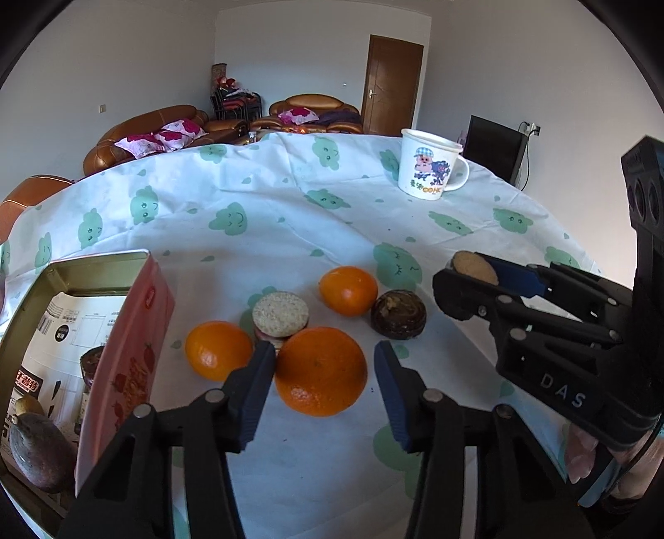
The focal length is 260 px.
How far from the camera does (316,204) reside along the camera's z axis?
299 mm

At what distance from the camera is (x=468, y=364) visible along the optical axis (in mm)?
151

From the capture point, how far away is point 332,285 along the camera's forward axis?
16.8cm

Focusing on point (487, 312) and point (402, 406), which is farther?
point (487, 312)

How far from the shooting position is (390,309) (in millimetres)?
159

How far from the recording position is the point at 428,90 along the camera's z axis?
9.334ft

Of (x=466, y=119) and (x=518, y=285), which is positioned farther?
(x=466, y=119)

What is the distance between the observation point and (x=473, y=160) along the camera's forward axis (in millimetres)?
1549

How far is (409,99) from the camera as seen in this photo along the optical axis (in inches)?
125.77

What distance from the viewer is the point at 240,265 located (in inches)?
8.22

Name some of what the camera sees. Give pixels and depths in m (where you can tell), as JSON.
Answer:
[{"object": "open pink tin", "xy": [124, 361], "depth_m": 0.099}, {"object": "dark chocolate cake", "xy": [398, 313], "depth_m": 0.158}, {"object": "brown fruit", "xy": [39, 452]}]

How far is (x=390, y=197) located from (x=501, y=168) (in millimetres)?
1476

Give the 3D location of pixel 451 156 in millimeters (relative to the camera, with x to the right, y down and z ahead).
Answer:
(185, -187, 303)

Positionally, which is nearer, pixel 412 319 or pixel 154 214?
pixel 412 319

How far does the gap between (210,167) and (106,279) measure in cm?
21.1

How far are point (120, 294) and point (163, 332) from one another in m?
0.072

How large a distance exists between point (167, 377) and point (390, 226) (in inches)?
10.13

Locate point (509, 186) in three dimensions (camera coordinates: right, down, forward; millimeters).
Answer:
(316, -167, 325)
